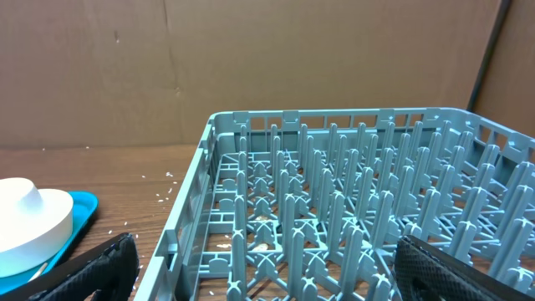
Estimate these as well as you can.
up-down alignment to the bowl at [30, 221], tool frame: down 124 millimetres
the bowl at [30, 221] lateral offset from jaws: left 259 millimetres
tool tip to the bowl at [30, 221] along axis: 162 millimetres
